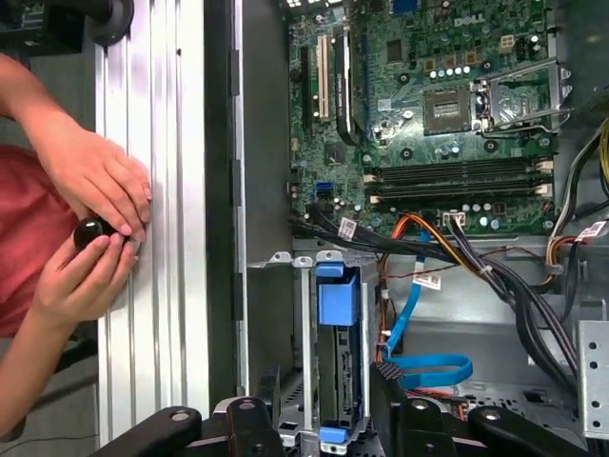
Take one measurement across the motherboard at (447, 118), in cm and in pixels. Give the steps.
Real size ≈ 25.2 cm
Edge pixels: (290, 118), (563, 118)
Size in pixels = 563 - 290 = 273 px
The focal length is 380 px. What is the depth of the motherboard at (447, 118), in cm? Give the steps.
Distance from the camera = focal length × real size / size in pixels = 380 × 25.2 / 273 = 35.1 cm
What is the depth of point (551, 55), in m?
0.33
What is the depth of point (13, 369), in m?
0.52
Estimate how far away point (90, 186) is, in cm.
45.6
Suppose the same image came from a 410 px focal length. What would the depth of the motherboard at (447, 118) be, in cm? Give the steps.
Distance from the camera = focal length × real size / size in pixels = 410 × 25.2 / 273 = 37.8 cm
